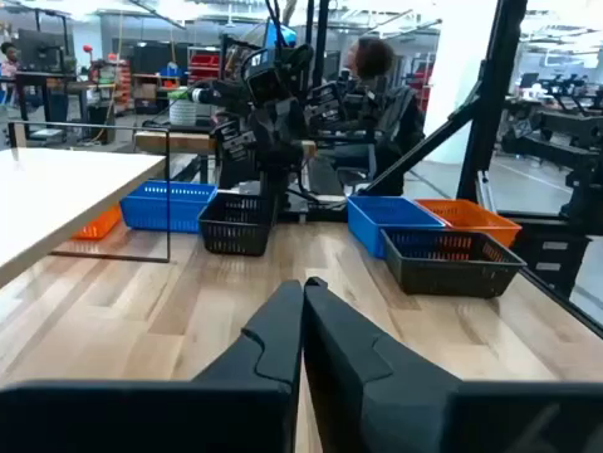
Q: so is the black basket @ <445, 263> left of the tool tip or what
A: nope
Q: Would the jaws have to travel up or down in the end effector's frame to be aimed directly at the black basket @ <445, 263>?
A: down
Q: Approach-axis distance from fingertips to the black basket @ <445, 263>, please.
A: 343 mm
